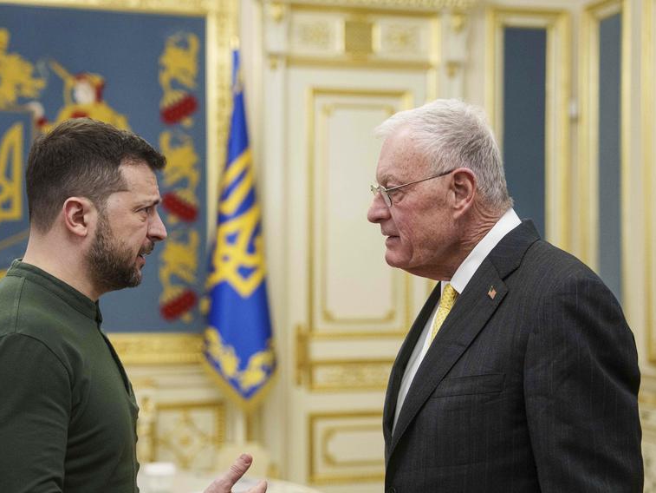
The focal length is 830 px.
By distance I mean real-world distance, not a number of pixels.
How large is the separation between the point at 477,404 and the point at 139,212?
2.36 ft

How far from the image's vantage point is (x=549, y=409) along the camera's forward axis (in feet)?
4.72

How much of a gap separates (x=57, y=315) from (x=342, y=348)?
3575 mm

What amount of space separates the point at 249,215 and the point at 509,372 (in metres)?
3.11

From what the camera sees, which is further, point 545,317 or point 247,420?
point 247,420

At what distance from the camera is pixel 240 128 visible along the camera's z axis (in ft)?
14.9

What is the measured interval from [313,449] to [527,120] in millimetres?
2394

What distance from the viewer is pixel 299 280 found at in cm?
484

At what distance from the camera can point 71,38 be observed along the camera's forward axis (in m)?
4.55

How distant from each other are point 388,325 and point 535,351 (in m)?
3.51

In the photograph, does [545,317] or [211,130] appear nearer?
[545,317]

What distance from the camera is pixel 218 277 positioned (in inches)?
177

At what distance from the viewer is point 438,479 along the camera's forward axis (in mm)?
1566

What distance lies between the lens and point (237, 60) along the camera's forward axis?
455 cm

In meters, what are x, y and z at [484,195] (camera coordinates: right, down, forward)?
(0.33, -0.11, 1.76)

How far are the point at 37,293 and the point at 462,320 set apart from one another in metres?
0.81

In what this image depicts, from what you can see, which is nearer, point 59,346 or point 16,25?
point 59,346

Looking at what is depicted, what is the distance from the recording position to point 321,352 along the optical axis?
4.88 m

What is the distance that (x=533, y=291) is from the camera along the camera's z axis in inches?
60.9

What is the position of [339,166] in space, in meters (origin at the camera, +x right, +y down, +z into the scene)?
(0.07, -0.48, 4.91)

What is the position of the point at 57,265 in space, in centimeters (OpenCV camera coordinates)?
(-49, 3, 147)
